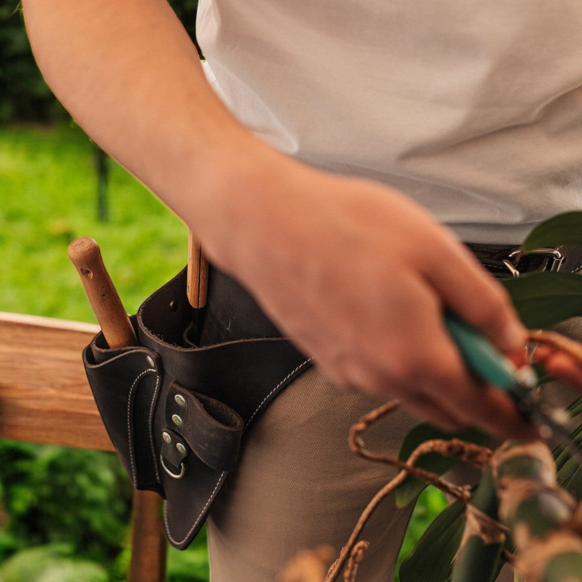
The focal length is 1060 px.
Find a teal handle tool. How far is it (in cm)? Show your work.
Location: (481, 354)
Opposite edges: (444, 315), (514, 388)
Size in pixels = √((514 - 444)² + (388 - 315)²) = 101 px
True size ≈ 5.7 cm
Depth = focal length · true size / size in pixels = 1060 · 5.7 / 101 = 59.8 cm
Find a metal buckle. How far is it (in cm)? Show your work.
Location: (544, 252)
Opposite edges: (503, 262), (563, 257)
Size in pixels = √((563 - 503)² + (262 - 257)²) = 60 px
True size ≈ 5.4 cm
Depth = focal length · true size / size in pixels = 1060 · 5.4 / 60 = 95.4 cm
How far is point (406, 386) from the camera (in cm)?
60.3
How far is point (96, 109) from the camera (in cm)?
73.0
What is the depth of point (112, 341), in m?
1.06
